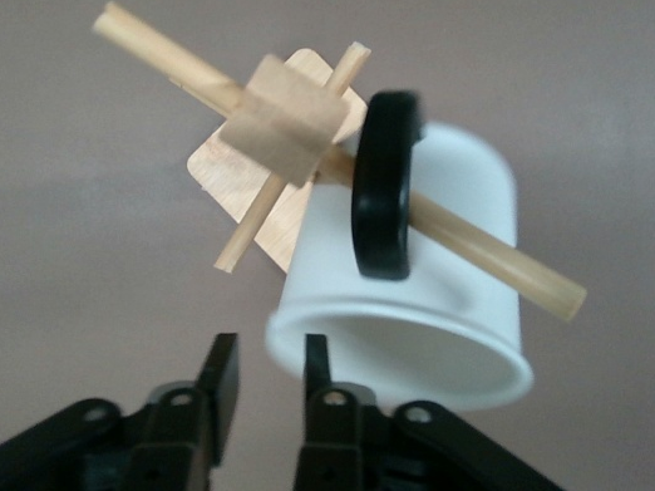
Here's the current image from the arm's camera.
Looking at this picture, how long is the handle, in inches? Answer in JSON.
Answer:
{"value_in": 2}
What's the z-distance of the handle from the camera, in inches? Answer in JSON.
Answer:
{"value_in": 5}
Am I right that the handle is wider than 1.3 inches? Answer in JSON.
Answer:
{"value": false}
